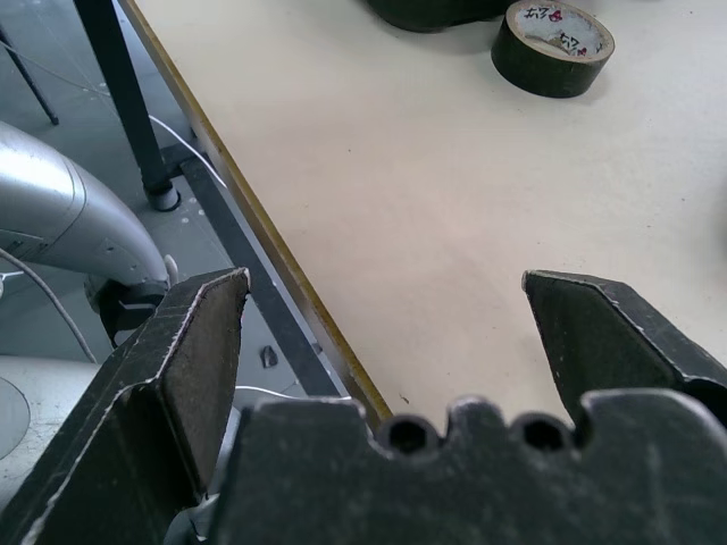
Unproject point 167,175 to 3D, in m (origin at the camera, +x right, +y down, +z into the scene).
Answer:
(-0.416, -0.206, 0.968)

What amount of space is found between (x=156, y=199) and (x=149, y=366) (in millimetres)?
1041

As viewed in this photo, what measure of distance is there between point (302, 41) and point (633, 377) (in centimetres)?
18.3

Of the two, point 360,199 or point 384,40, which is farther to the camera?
point 384,40

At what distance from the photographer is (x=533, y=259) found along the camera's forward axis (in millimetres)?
146

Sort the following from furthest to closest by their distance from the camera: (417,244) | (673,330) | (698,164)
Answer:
(698,164) > (417,244) > (673,330)

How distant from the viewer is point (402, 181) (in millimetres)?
157

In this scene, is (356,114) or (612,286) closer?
(612,286)

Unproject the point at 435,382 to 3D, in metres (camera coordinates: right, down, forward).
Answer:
(0.020, 0.029, 0.117)

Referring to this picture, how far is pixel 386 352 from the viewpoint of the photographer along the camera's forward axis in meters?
0.120

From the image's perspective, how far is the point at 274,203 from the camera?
14.4 centimetres

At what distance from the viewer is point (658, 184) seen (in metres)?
0.174

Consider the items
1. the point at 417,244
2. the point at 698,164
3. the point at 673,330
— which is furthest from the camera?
the point at 698,164

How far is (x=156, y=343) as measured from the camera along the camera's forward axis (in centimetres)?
6.5

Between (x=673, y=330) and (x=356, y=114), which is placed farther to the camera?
(x=356, y=114)

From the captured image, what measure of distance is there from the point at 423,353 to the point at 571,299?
47mm

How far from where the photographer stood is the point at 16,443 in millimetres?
227

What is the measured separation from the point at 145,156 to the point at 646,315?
976 mm

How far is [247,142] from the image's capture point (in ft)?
0.514

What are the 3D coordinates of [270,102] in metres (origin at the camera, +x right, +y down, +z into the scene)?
(-0.034, -0.063, 0.169)

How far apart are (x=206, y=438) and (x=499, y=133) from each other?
15.6 cm

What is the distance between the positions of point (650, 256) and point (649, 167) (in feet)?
0.159

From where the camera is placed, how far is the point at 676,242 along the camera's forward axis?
15.8cm
